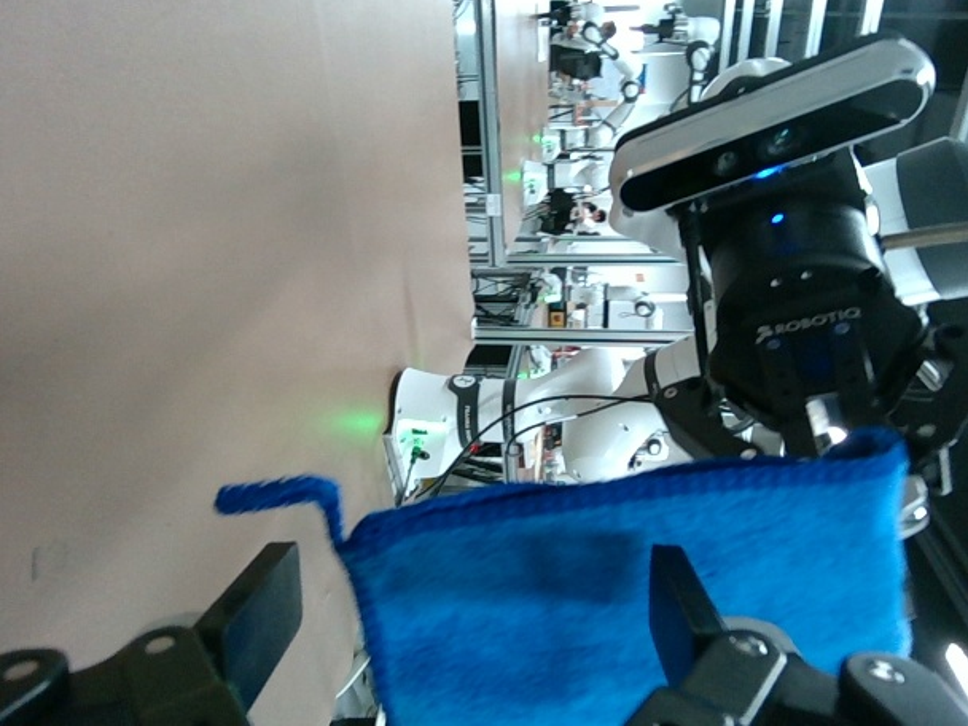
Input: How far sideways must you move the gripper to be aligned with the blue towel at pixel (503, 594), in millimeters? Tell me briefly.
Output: Estimate: 8mm right.
